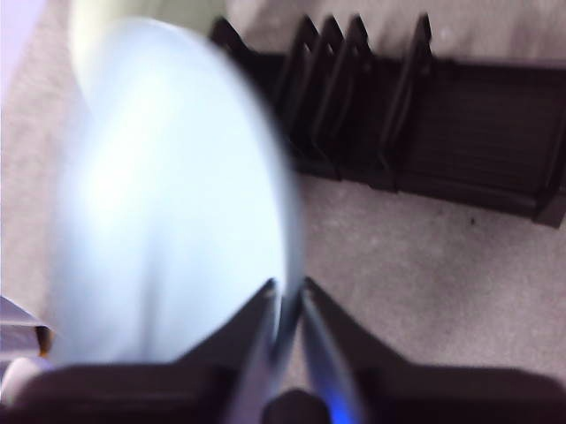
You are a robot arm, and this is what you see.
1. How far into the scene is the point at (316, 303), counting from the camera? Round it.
The depth is 11 centimeters.
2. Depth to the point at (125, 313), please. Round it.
It's 20 centimeters away.
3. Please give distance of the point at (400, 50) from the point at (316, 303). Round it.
Best guess: 33 centimeters.
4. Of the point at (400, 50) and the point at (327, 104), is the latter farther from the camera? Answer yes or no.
No
